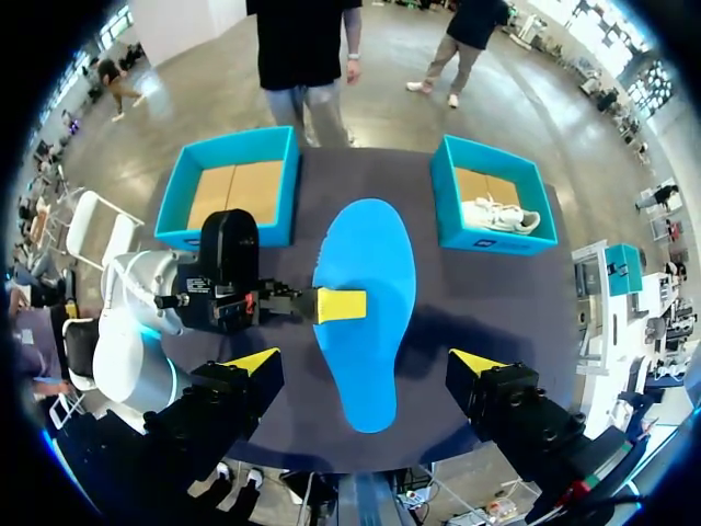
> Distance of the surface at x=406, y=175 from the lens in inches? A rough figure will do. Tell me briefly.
The depth of the surface at x=406, y=175 is 26 in.
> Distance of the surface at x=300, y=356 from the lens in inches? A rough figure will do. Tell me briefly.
The depth of the surface at x=300, y=356 is 21 in.
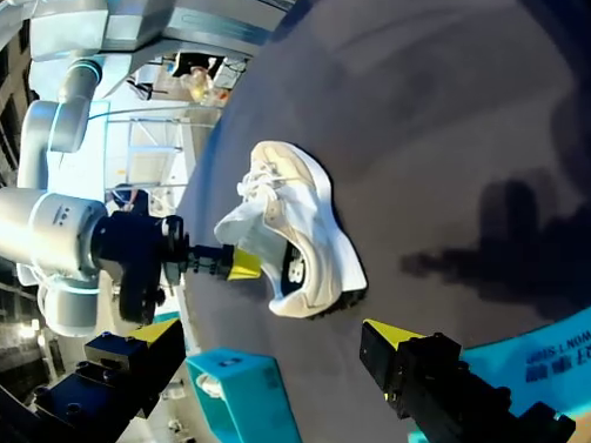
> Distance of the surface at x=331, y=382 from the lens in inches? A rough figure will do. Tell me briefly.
The depth of the surface at x=331, y=382 is 14 in.
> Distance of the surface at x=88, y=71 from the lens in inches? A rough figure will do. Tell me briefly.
The depth of the surface at x=88, y=71 is 16 in.
